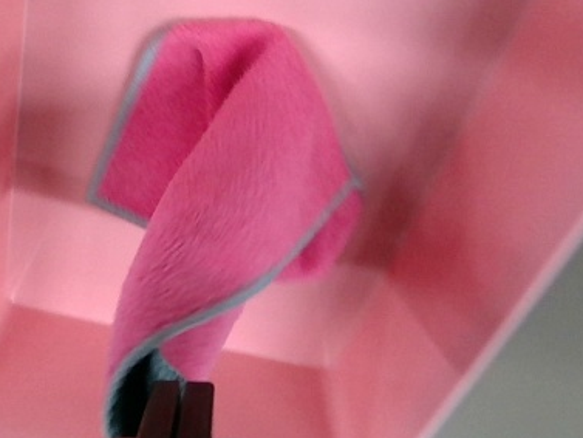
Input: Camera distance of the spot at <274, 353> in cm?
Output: 40.3 centimeters
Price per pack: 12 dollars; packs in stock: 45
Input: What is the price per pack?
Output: 12 dollars
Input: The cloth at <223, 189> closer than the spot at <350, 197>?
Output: Yes
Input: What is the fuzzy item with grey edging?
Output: It is a pink cloth.
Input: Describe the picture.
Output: A bright pink cloth with grey edging hangs twisted inside a pink bin, with dark gripper tips at the bottom of the view.
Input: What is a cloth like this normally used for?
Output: It is normally used for wiping and cleaning surfaces.
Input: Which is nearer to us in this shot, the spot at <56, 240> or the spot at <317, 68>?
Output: The spot at <317, 68>
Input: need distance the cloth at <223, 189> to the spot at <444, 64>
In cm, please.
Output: 14.6 centimeters
